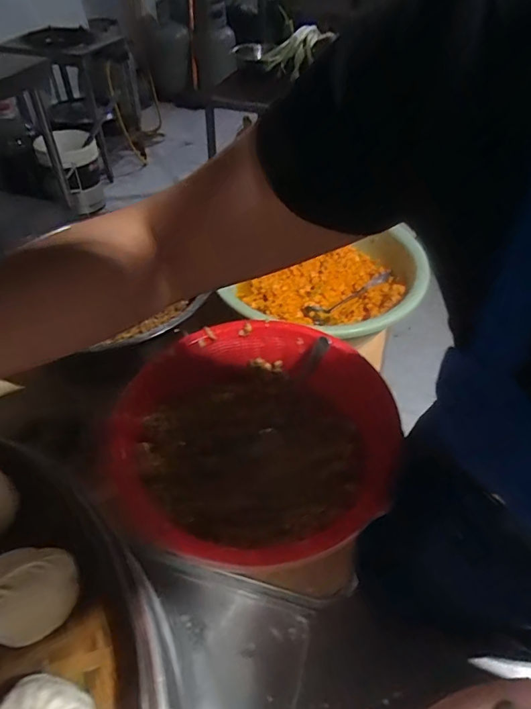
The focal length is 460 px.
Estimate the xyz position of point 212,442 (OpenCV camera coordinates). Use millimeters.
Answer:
(-69, 115, 602)

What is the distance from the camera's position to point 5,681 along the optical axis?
311 millimetres

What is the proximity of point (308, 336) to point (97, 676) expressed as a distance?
43.5 centimetres

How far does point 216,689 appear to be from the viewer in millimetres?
514

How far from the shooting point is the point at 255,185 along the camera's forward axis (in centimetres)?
26.3

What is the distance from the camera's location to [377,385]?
584 millimetres

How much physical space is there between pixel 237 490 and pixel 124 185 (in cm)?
251.3

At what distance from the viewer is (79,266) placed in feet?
0.939

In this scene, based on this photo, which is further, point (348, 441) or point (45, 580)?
point (348, 441)

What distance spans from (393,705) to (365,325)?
0.443 meters

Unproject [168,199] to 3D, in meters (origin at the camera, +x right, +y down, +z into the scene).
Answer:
(-0.063, -0.101, 0.302)

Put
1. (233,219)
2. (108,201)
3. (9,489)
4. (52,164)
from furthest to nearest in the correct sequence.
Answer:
(108,201) → (52,164) → (9,489) → (233,219)

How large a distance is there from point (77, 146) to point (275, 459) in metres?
2.208

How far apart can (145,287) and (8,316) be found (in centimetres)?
8.4

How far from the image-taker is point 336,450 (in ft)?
1.847

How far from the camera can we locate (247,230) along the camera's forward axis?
0.943 ft

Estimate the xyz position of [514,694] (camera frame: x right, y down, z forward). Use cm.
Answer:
(19.1, 26.0, 35.5)

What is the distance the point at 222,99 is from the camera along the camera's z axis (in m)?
1.813

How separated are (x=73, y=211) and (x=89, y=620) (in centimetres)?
235.6

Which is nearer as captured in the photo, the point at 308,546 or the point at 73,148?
the point at 308,546

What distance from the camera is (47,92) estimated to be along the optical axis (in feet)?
7.926

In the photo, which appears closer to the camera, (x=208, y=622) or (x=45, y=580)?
(x=45, y=580)

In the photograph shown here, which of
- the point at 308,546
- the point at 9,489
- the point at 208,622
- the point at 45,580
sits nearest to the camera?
the point at 45,580
